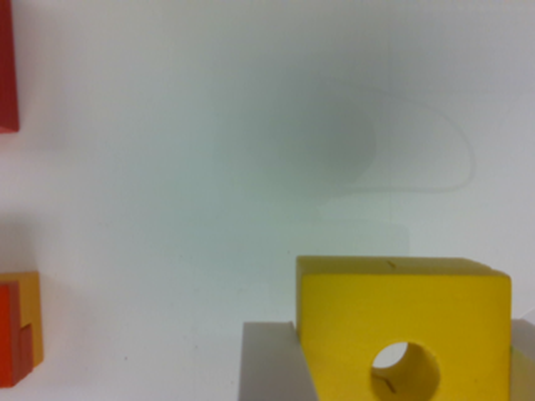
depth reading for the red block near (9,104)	21.5 centimeters.
